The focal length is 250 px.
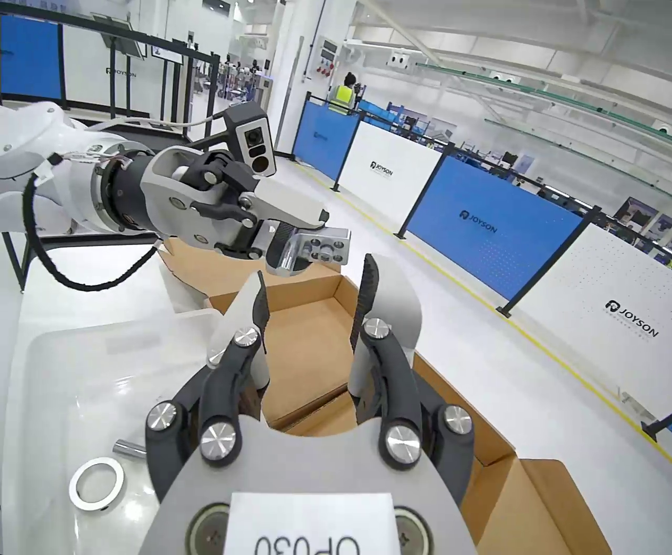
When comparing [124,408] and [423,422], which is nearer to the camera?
[423,422]

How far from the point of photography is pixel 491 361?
5.137ft

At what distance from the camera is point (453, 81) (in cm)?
478.5

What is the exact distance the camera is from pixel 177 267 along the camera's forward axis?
449 millimetres

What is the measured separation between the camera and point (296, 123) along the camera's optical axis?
4.42m

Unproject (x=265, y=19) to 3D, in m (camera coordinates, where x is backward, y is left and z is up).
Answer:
(-4.100, 0.787, 4.346)

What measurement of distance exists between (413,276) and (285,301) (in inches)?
73.61

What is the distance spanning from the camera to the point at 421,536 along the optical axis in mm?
47

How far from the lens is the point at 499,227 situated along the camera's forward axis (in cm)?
204.3

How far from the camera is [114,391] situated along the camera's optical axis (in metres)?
0.32

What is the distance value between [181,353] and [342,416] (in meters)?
0.26

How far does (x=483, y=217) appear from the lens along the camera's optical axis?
2.13m

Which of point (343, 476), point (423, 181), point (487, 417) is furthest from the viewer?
point (423, 181)

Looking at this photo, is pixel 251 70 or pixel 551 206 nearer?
pixel 551 206

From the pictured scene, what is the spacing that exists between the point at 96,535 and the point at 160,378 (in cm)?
16.8

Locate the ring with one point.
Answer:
(95, 484)

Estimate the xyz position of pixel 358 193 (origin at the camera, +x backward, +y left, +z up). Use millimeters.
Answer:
(-3327, -578, 1047)

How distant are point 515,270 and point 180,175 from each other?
2533 millimetres
